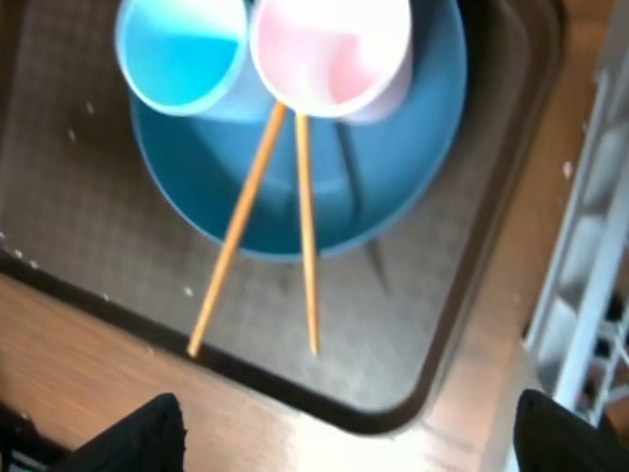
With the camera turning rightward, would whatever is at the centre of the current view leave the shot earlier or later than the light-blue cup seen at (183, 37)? Later.
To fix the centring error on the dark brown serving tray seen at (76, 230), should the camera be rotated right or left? Left.
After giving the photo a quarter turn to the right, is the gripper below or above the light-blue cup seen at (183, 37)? Below.
